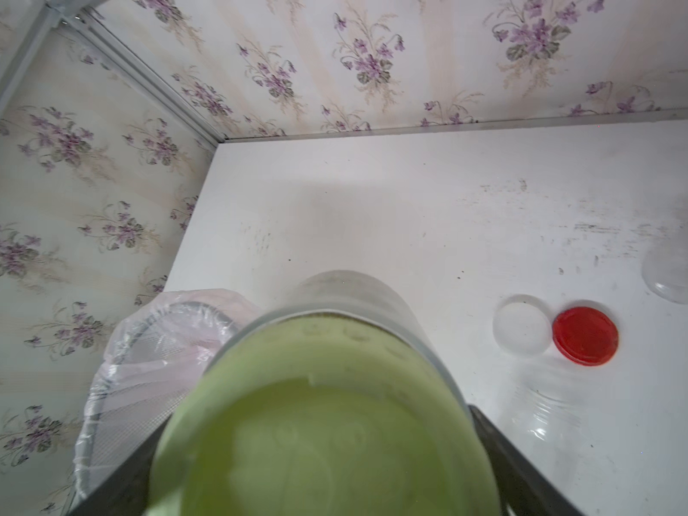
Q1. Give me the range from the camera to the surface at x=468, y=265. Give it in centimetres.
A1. approximately 45.0 centimeters

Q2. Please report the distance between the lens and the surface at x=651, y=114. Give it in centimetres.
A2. approximately 43.2 centimeters

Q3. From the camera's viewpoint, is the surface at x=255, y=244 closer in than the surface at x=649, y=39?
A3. no

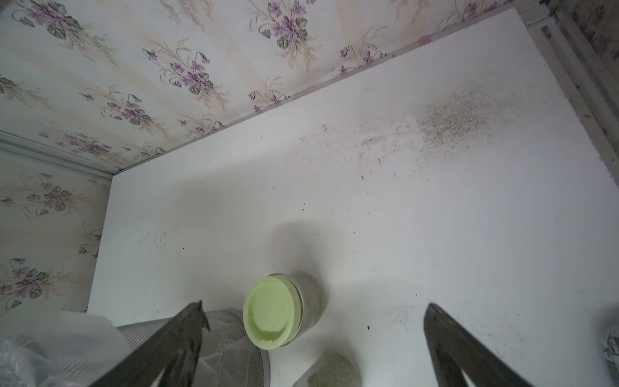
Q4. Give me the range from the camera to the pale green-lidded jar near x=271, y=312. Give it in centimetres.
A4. approximately 28.3 centimeters

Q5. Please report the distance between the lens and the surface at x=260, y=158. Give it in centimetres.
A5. approximately 49.6 centimeters

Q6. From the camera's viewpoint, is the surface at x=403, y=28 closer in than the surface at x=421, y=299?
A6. no

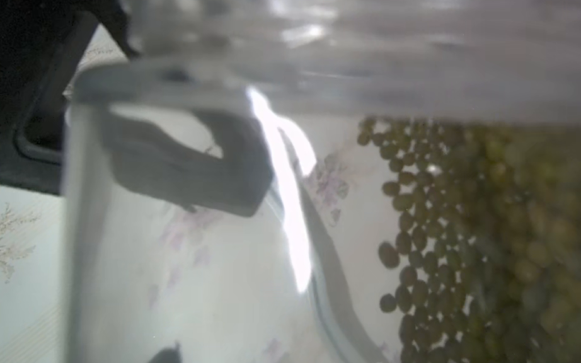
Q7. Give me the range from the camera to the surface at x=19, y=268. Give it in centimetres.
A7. approximately 61.4 centimeters

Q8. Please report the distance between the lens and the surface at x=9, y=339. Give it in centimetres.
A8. approximately 61.4 centimeters

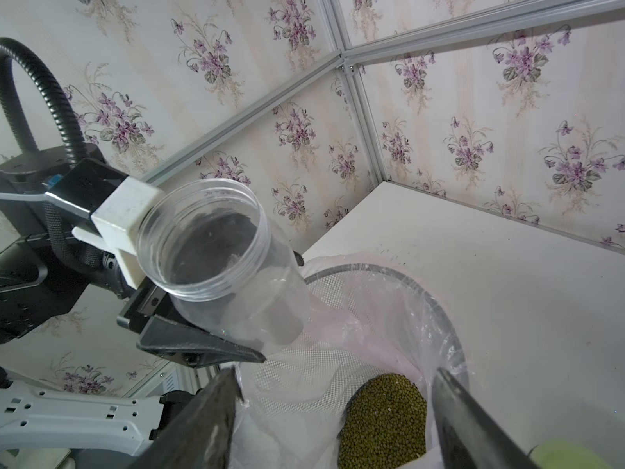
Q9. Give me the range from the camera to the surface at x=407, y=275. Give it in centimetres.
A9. approximately 27.3 centimeters

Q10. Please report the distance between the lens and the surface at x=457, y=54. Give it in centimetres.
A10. approximately 51.2 centimeters

